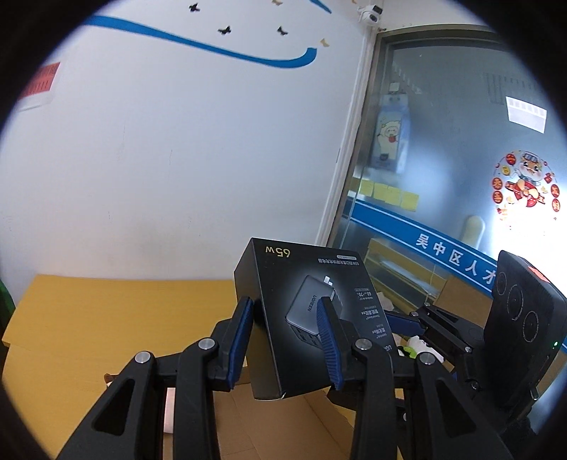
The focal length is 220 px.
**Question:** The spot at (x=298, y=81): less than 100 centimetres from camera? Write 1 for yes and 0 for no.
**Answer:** 1

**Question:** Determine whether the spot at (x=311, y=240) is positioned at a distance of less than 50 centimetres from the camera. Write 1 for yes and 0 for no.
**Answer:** 0

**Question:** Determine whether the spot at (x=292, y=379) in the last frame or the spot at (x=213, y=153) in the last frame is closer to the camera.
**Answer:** spot at (x=292, y=379) in the last frame

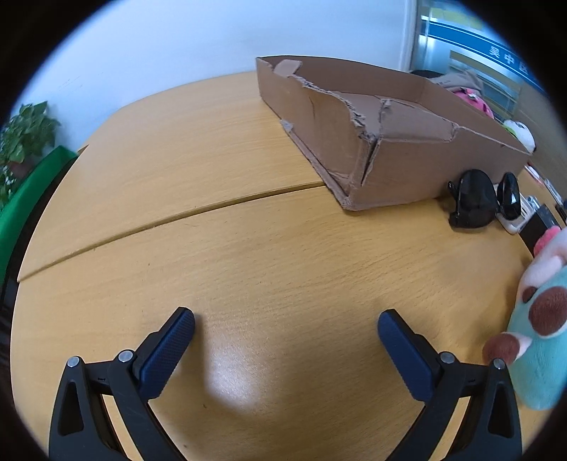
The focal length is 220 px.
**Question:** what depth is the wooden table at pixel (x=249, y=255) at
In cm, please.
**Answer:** 13.7

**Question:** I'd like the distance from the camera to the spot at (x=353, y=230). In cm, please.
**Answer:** 14.8

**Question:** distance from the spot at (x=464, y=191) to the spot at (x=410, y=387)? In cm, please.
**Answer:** 16.0

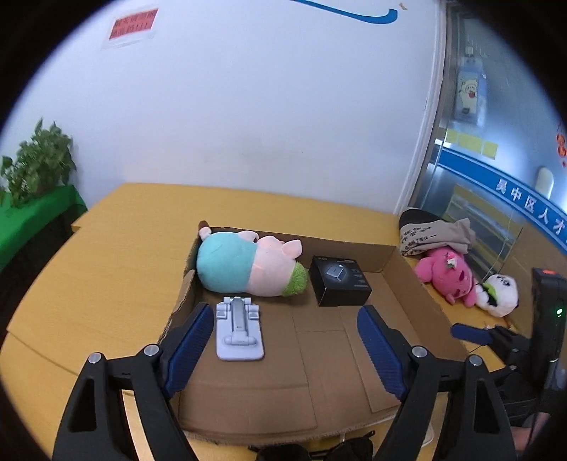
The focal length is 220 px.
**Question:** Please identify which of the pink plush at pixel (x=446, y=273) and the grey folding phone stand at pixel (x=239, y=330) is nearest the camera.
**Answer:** grey folding phone stand

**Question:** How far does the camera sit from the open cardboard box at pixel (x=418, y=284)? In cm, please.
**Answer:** 38.5

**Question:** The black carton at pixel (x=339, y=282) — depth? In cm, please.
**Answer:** 38.3

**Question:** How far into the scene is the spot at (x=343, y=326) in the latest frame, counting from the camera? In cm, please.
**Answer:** 35.5

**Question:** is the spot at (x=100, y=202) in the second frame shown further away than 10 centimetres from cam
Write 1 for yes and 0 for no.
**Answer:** 1

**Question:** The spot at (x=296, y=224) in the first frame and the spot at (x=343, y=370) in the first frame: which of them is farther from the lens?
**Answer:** spot at (x=296, y=224) in the first frame

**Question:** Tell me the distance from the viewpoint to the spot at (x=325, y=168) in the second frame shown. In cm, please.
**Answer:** 17.5

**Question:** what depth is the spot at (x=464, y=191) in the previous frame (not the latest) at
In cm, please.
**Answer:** 13.3

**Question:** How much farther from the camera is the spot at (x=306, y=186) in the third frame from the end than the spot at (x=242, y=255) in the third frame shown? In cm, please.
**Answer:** 56.2

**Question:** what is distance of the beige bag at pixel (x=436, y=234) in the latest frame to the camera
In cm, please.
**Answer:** 57.4

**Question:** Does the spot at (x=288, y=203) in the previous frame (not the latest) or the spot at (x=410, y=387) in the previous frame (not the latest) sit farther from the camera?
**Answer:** spot at (x=288, y=203) in the previous frame (not the latest)

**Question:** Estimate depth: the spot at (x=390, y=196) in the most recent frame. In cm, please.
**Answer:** 96.7

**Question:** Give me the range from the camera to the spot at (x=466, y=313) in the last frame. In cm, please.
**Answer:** 43.7

